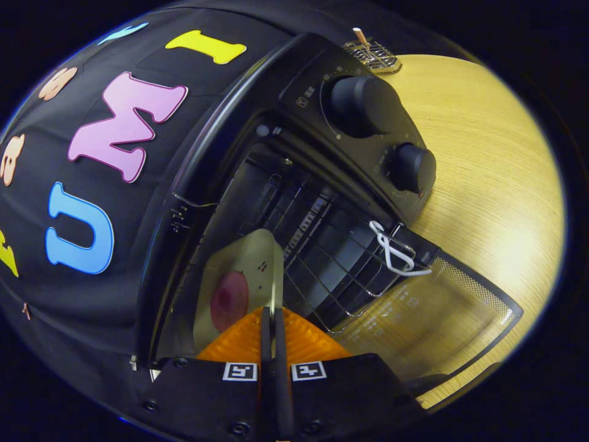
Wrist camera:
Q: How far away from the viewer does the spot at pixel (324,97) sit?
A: Estimated at 70 millimetres.
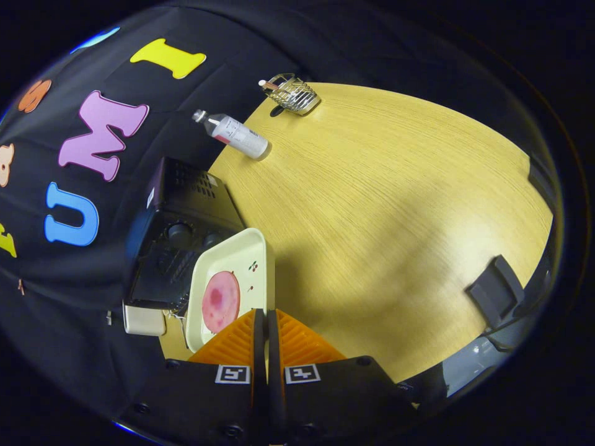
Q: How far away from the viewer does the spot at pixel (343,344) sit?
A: Estimated at 226 millimetres.
